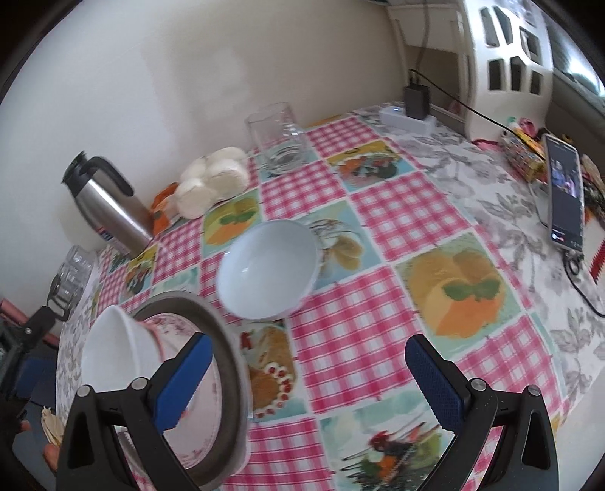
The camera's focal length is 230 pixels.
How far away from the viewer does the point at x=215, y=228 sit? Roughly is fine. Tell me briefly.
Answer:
15 inches from the camera.
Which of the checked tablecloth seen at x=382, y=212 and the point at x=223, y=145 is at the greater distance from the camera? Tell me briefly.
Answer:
The farther one is the point at x=223, y=145.
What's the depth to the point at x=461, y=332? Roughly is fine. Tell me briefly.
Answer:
Maybe 7 inches.
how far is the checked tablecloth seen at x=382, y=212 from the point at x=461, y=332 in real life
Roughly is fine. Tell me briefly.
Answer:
approx 7 inches
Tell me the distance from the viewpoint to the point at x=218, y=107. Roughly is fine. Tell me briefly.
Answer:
17 inches from the camera.
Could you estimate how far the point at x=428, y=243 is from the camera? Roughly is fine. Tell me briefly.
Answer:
10 inches or so.
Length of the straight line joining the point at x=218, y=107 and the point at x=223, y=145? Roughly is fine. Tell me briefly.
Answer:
About 4 inches.
